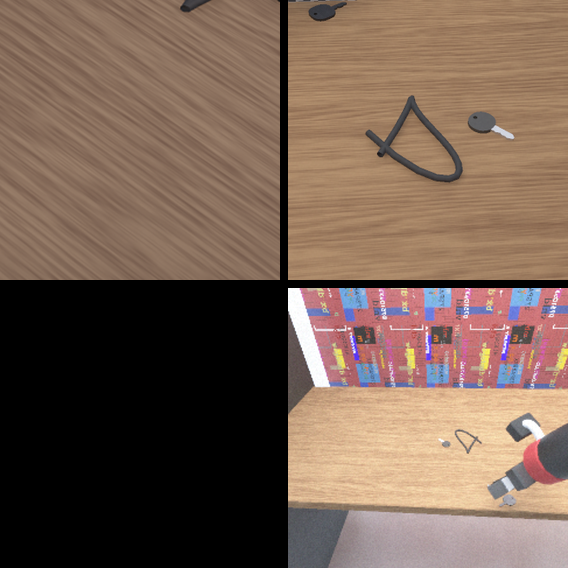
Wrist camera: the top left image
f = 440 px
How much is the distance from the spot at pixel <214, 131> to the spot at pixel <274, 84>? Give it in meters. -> roughly 0.047 meters
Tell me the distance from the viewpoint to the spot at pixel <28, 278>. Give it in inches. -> I'd say 7.9 inches.
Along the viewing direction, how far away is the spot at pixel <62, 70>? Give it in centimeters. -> Maybe 24.0 centimeters.
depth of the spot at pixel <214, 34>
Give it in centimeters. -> It's about 25.5 centimeters away.
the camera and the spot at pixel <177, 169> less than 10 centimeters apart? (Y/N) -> N
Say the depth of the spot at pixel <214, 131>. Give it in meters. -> I'd say 0.232 meters.
